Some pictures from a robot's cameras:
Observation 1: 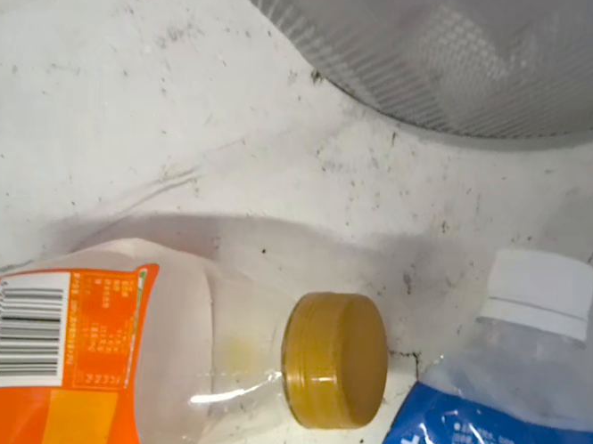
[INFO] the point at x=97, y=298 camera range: 0.227 m
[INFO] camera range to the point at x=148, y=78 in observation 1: 0.268 m
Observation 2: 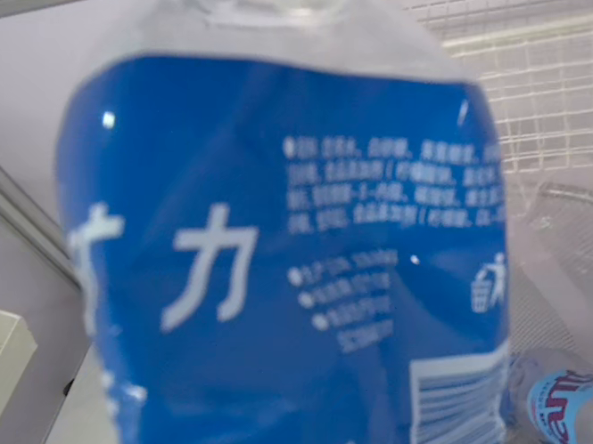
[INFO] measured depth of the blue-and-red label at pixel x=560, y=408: 0.290 m
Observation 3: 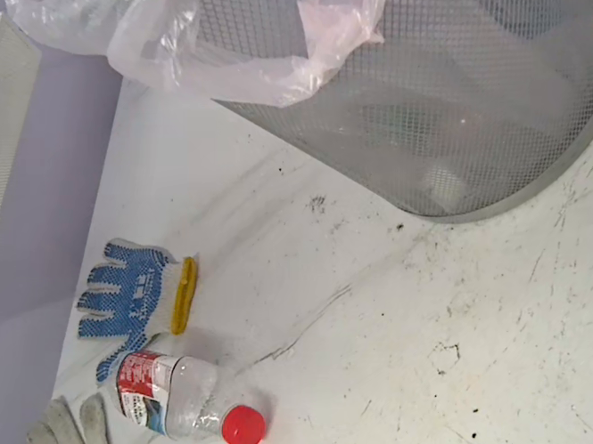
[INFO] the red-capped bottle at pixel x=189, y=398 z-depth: 0.515 m
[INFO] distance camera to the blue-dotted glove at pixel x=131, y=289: 0.705 m
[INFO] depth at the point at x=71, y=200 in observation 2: 0.057 m
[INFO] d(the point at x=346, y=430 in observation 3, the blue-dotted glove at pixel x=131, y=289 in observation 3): 0.353 m
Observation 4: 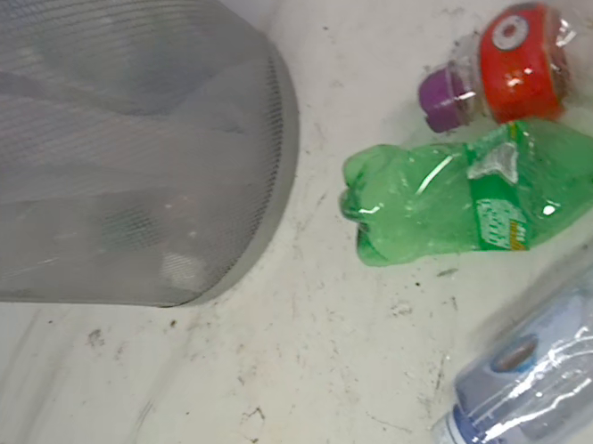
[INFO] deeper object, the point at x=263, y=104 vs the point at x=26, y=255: The point at x=263, y=104
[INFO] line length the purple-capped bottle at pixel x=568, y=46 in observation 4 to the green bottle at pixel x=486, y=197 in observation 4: 0.079 m
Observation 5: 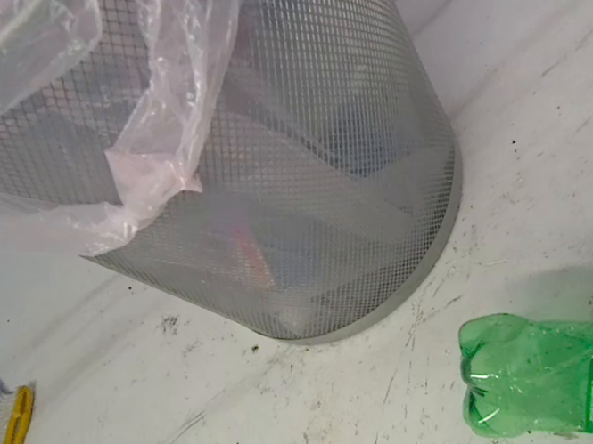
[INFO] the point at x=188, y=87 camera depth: 0.214 m
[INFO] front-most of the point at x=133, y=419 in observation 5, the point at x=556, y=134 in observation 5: The point at x=556, y=134 in observation 5
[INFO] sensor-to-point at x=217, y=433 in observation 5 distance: 0.443 m
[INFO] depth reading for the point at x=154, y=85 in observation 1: 0.266 m
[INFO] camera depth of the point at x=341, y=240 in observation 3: 0.506 m
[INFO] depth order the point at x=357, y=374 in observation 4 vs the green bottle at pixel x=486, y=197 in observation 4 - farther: The point at x=357, y=374 in observation 4
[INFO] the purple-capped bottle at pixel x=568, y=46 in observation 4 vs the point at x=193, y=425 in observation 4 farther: The point at x=193, y=425 in observation 4
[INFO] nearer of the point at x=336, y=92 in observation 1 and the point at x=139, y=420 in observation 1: The point at x=139, y=420 in observation 1
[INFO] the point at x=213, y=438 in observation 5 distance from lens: 0.443 m
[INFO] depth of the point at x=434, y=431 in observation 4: 0.287 m
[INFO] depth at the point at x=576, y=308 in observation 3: 0.347 m
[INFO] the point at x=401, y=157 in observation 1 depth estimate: 0.221 m
